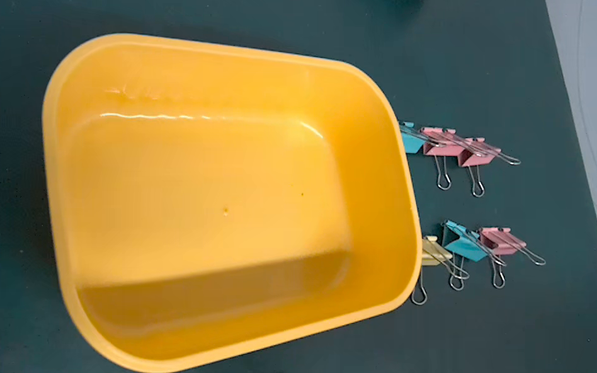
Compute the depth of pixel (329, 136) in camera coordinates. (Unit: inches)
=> 14.2 inches
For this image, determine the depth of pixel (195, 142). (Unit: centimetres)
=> 29.4 centimetres
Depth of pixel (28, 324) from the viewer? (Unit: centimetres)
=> 20.7 centimetres
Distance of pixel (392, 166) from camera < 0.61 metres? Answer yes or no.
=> yes
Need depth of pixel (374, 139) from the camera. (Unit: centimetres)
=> 33.5 centimetres
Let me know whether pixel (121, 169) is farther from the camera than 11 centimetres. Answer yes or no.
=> yes
